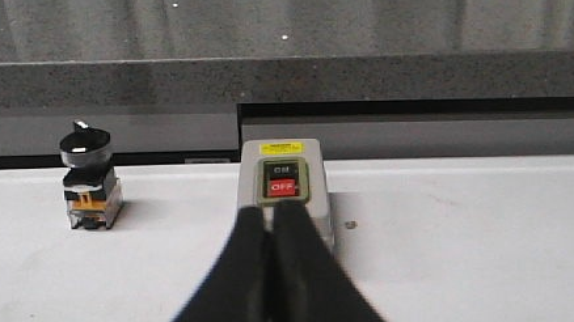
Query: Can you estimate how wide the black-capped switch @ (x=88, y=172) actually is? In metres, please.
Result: 0.034
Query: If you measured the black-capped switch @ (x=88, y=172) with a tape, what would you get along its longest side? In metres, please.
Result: 0.075
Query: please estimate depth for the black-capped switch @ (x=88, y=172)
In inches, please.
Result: 17.5
